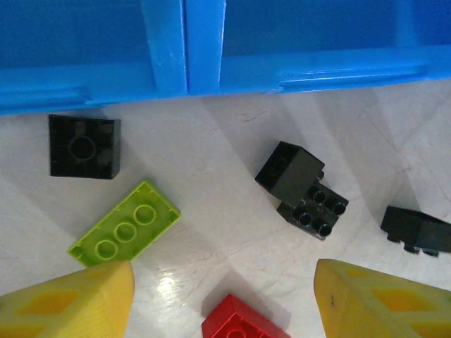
**If the photo is flipped horizontally, on which side of the red brick @ x=243, y=320 would the lime-green brick @ x=125, y=224 appear: right or left?**
right

**As a shutter curtain closes across the frame starting from the left, which is hidden last, the red brick @ x=243, y=320 or the lime-green brick @ x=125, y=224?**
the red brick

**If the picture were mirrored top-to-bottom, would the red brick @ x=243, y=320 then sit nearer the bottom edge than the black cube @ x=84, y=146?**
no

